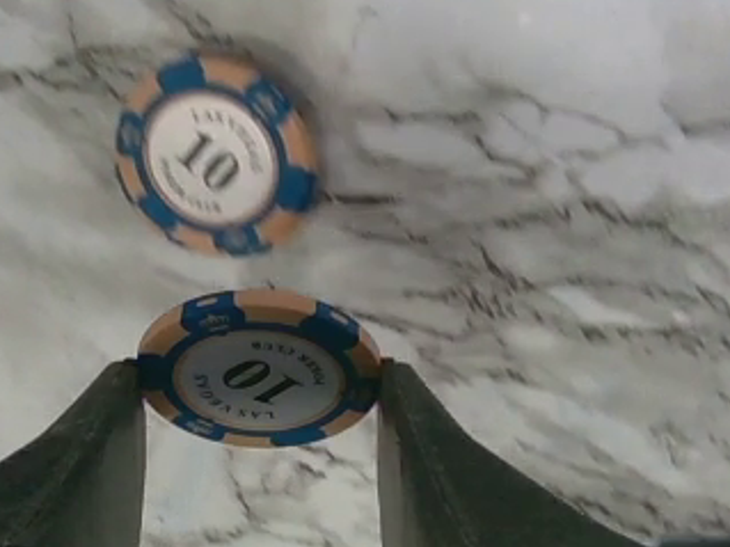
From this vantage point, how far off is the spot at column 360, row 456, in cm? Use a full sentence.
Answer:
The spot at column 360, row 456 appears at a camera distance of 21.5 cm.
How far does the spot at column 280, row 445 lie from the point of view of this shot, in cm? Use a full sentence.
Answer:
The spot at column 280, row 445 appears at a camera distance of 15.5 cm.
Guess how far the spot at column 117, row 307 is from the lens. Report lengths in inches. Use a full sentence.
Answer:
The spot at column 117, row 307 lies at roughly 8.2 in from the camera.
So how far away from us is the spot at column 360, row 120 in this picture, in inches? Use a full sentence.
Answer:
Seen from the camera, the spot at column 360, row 120 lies at a depth of 6.9 in.
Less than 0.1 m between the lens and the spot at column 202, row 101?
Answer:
No.
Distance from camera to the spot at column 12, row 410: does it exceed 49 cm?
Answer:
No.
